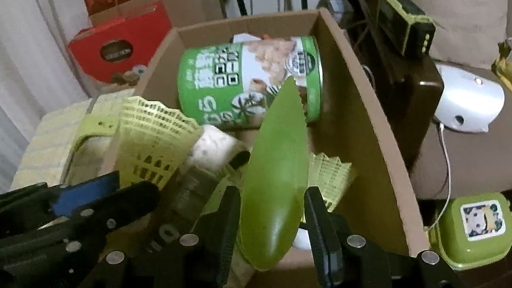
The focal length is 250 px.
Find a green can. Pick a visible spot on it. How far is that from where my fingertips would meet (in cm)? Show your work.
Where the fingertips would meet: pixel (273, 197), depth ≈ 12.9 cm
Green can: pixel (229, 85), depth ≈ 23.8 cm
Ahead = object depth - fingertip depth = 23.8 - 12.9 = 10.9 cm
Right of the fingertips ≈ -4.2 cm
Down from the fingertips ≈ -7.8 cm
Total distance = √(ahead² + right² + down²) = √(10.9² + (-4.2)² + (-7.8)²) = 14.0 cm
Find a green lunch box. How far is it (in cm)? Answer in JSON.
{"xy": [473, 234], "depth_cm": 41.6}
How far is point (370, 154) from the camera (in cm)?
18.6
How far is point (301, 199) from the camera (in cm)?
12.8
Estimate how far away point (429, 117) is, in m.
0.40
